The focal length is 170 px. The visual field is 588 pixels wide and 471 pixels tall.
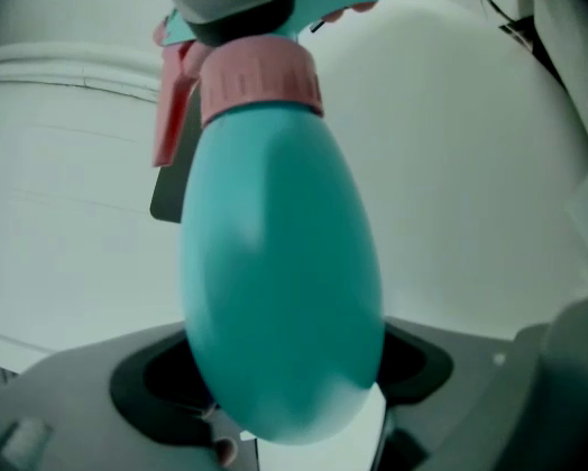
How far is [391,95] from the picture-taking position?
0.221 m

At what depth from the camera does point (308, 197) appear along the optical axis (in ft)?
0.188

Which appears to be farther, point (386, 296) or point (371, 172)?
point (371, 172)

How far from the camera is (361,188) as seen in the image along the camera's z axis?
0.229 m

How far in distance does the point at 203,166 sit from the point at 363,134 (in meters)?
0.279

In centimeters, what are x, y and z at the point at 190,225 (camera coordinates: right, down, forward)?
(-4.1, -0.4, 6.0)

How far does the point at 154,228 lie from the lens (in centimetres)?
43.9

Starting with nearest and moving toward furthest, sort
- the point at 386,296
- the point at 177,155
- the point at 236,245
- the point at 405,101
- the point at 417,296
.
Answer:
1. the point at 236,245
2. the point at 417,296
3. the point at 386,296
4. the point at 405,101
5. the point at 177,155

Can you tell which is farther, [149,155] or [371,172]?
[149,155]

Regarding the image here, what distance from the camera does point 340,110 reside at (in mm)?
296

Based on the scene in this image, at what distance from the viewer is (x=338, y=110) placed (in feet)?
0.982

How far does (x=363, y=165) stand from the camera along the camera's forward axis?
236 mm

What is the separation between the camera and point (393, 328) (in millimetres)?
72

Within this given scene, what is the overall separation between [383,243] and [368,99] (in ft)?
0.893

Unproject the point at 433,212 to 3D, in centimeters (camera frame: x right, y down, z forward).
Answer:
(15.5, -2.5, 15.9)

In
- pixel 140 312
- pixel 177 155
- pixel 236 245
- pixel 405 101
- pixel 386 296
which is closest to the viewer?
pixel 236 245

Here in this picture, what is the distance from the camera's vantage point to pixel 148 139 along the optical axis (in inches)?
17.55

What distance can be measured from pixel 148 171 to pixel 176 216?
353mm

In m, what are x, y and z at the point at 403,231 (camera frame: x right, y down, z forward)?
(0.127, -0.004, 0.179)

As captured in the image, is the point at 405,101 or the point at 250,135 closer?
the point at 250,135

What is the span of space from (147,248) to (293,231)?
575mm

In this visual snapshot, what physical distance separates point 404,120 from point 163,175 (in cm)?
43.6

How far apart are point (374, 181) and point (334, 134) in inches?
5.57
